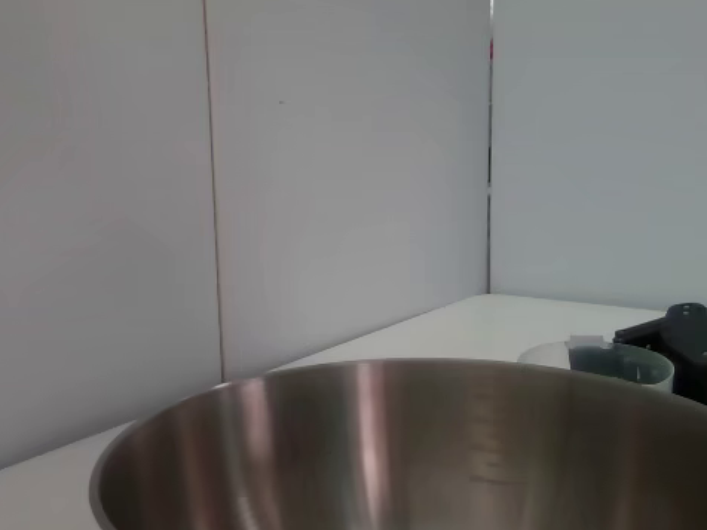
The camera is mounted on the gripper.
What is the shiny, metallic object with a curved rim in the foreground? It appears to be a stainless steel bowl.
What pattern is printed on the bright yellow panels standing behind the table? The panels are not bright yellow but a plain whitish grey, and no printed pattern is visible on them.
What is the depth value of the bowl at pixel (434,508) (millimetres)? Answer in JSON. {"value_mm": 390}
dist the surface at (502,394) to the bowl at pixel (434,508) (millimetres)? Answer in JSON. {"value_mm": 57}
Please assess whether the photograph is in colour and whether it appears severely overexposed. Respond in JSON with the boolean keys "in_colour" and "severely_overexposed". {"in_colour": true, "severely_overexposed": false}
